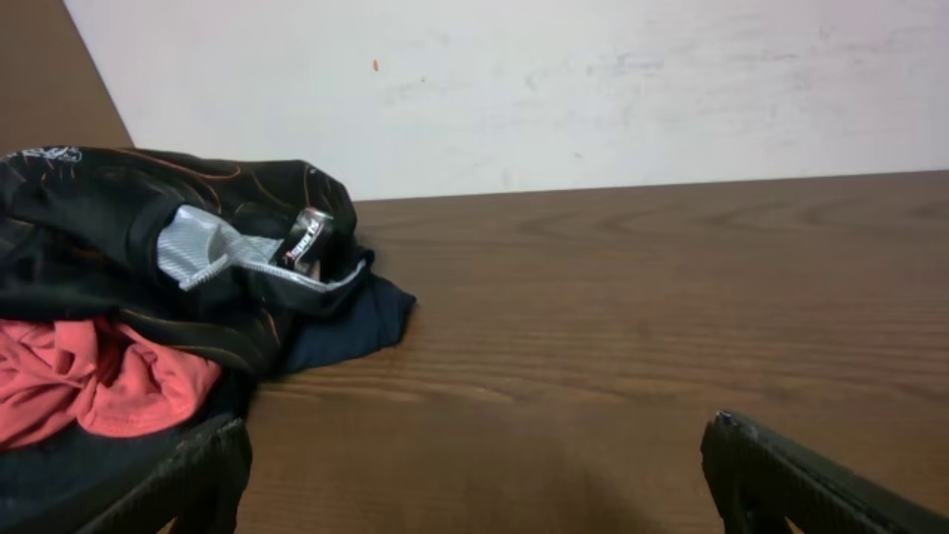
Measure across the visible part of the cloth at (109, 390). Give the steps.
Physical span ≈ 6.6 cm
Edge pixels: (109, 323), (110, 435)
Apparent span = √((110 - 109)² + (435 - 323)²) = 112 px
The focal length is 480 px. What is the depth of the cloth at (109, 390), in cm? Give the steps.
Depth = focal length × physical span / apparent span = 480 × 6.6 / 112 = 28.3 cm
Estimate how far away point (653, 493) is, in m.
0.255
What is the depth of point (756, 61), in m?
0.518
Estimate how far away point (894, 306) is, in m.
0.362
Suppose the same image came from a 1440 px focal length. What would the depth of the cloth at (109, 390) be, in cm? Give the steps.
Depth = focal length × physical span / apparent span = 1440 × 6.6 / 112 = 84.9 cm
